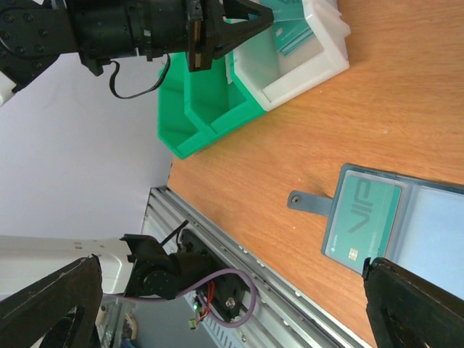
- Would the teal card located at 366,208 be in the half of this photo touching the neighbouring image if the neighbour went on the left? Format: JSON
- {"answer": "no"}
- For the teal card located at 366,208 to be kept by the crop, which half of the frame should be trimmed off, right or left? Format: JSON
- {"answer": "left"}
